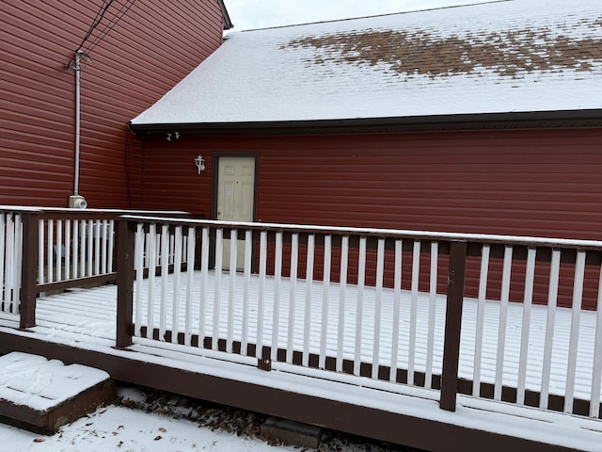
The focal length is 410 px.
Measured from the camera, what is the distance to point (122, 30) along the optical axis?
6.80 metres

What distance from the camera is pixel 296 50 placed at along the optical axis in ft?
28.0

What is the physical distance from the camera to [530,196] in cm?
543

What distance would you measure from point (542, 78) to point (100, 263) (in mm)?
6699

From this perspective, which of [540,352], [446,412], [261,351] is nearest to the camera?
[446,412]

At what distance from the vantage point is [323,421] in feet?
8.26

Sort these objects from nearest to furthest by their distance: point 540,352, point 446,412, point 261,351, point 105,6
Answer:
point 446,412 → point 261,351 → point 540,352 → point 105,6

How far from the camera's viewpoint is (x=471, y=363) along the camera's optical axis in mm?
2934

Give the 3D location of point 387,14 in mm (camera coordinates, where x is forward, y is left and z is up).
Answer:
(9250, -1921, 4713)

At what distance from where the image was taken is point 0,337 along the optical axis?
3.44 meters

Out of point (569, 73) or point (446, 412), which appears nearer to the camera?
point (446, 412)

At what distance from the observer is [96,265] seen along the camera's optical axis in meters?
5.07

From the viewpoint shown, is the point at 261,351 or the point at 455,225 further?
the point at 455,225

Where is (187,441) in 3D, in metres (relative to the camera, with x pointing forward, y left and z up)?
(2.60, 0.71, -1.35)

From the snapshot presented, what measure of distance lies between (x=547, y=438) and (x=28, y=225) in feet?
12.9

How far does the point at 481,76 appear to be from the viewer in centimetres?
623

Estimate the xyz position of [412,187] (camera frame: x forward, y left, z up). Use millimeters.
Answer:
(5953, -1601, 547)

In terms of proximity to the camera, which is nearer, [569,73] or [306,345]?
[306,345]

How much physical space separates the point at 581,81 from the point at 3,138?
24.4 ft

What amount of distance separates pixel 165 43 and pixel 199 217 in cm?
356

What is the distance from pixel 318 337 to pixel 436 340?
1.01 metres

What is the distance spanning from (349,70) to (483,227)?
3644 millimetres

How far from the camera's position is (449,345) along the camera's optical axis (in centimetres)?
232
